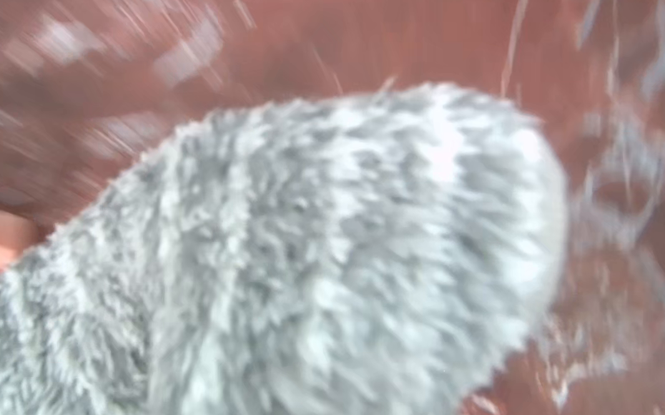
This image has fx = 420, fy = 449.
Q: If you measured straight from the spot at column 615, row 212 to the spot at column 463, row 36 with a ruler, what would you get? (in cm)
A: 8.8 centimetres
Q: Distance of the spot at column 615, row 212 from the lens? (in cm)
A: 19.8 centimetres
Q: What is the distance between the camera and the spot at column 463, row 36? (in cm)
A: 19.4 centimetres
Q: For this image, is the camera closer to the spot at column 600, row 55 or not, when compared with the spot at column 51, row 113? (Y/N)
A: N
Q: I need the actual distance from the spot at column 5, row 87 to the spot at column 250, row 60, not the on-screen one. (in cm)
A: 12.0 centimetres
